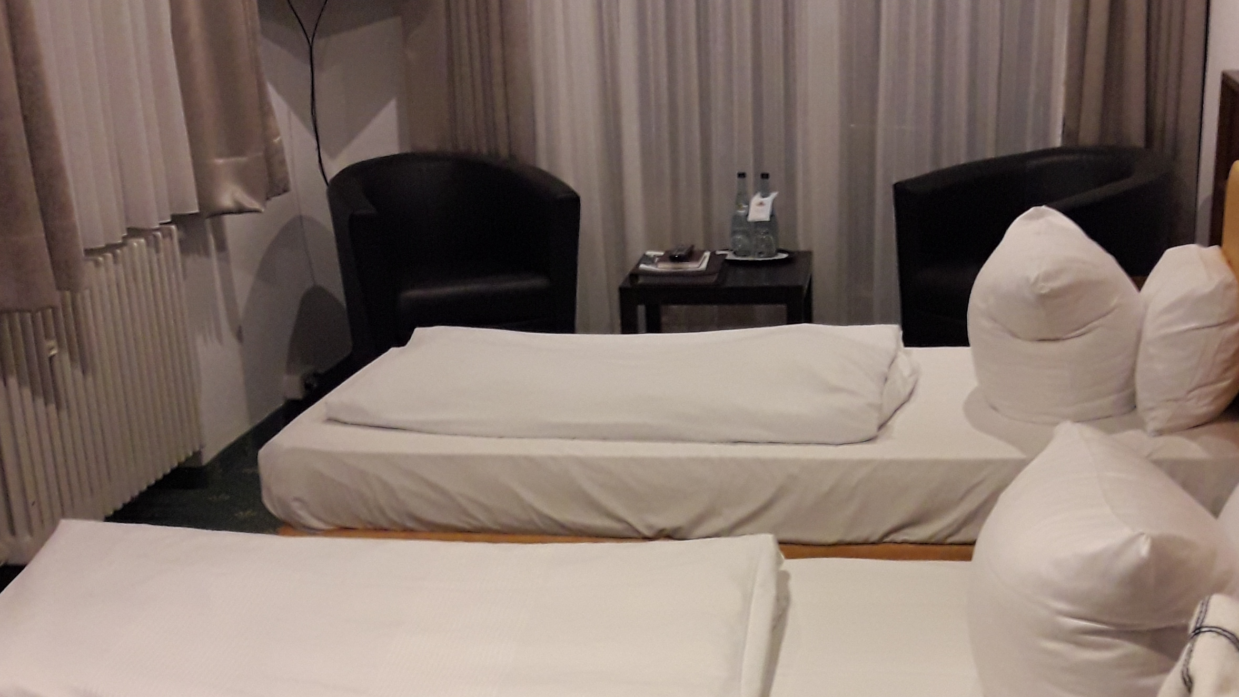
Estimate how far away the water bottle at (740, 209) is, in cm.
560.4
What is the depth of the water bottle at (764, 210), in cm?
556.6
